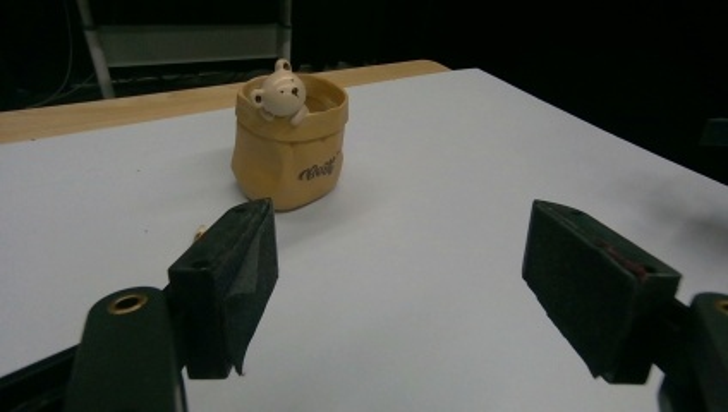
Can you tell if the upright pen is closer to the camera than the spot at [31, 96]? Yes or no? Not visible.
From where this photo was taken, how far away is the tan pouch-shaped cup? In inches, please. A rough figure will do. 10
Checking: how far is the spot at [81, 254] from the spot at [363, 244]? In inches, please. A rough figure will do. 7
